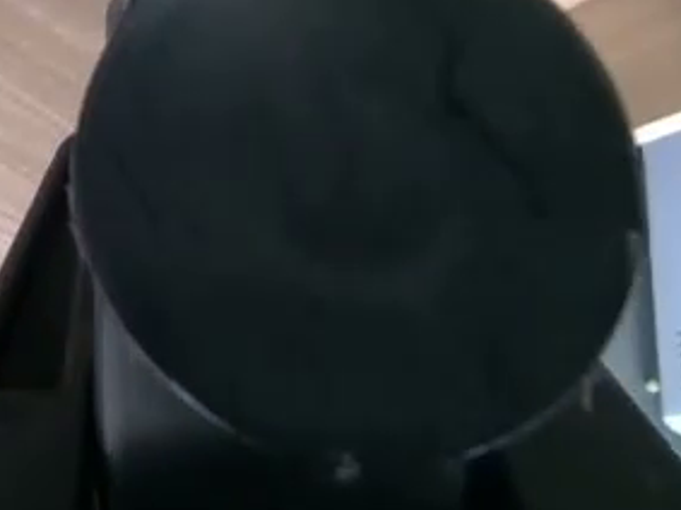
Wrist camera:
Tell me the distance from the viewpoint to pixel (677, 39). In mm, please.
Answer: 562 mm or so.
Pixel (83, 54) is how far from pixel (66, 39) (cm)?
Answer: approx 1.3 cm
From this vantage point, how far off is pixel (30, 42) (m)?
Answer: I'd estimate 0.414 m.
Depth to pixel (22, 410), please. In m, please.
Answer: 0.076 m.
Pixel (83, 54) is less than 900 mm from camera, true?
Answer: yes
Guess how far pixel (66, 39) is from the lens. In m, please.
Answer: About 0.432 m from the camera.
